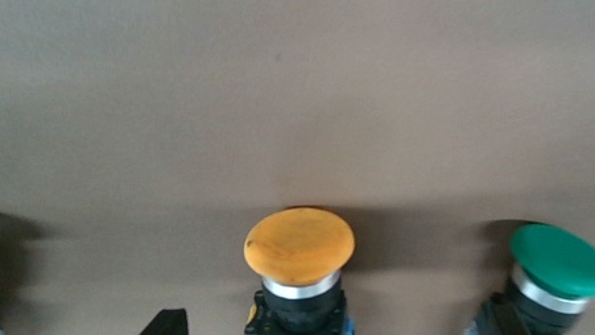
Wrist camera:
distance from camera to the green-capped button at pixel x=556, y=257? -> 18.6 cm
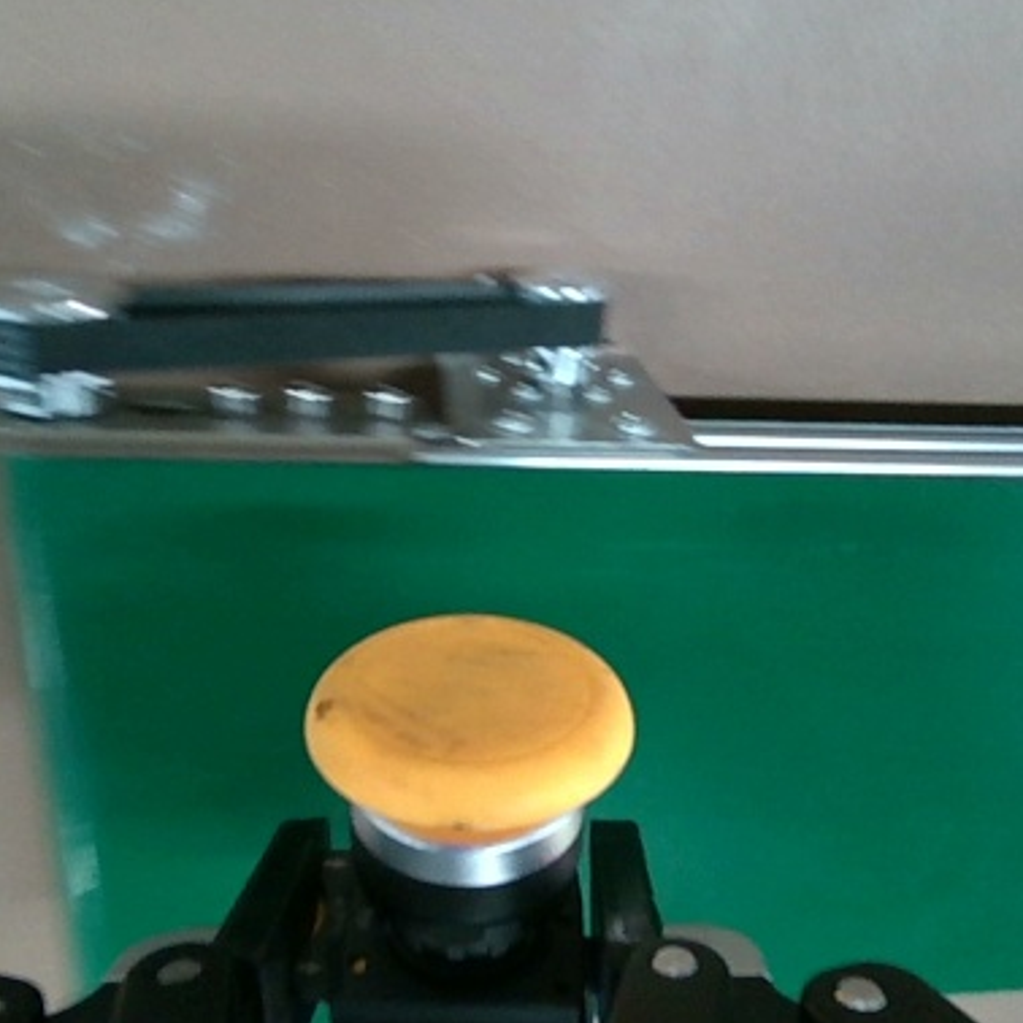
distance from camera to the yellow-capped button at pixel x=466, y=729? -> 12.0 cm
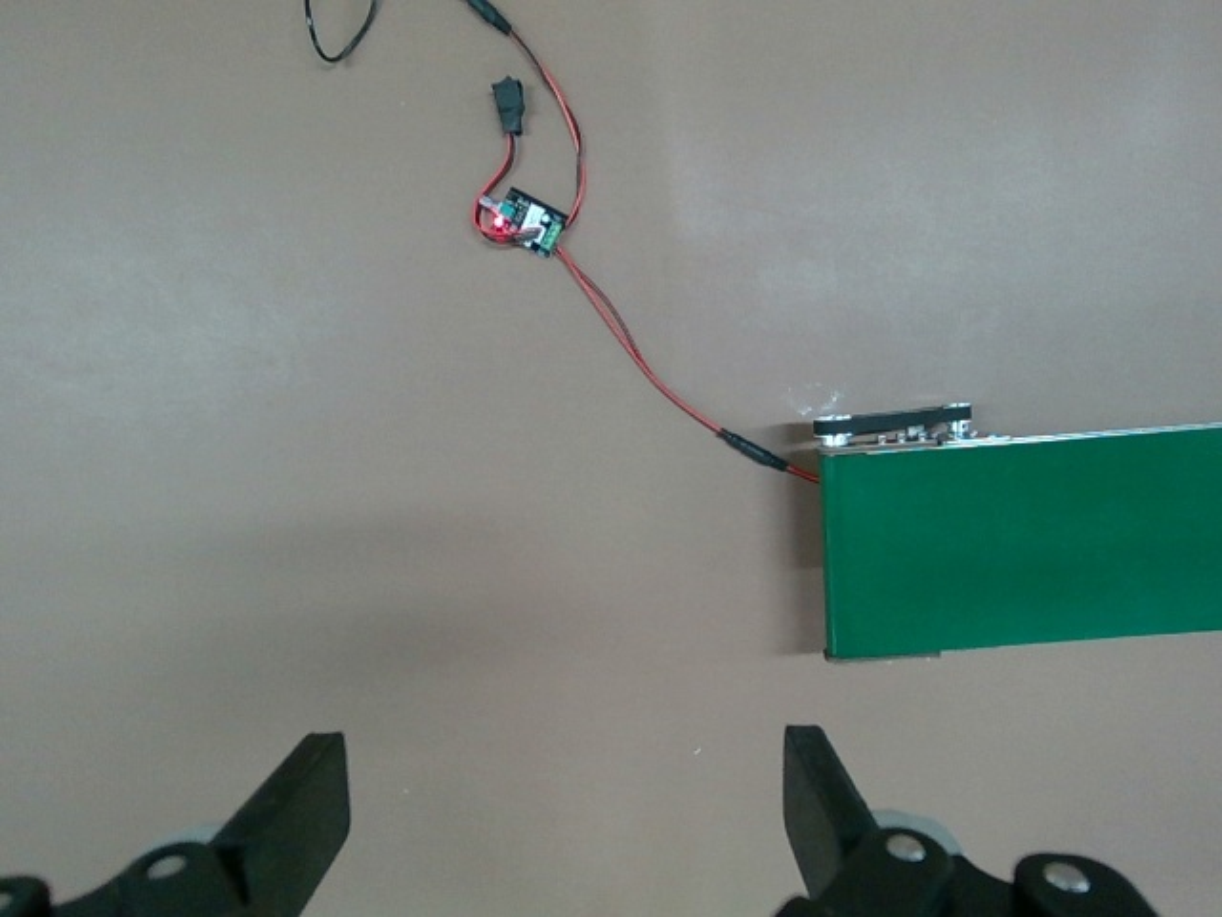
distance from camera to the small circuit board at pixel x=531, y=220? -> 55.3 cm
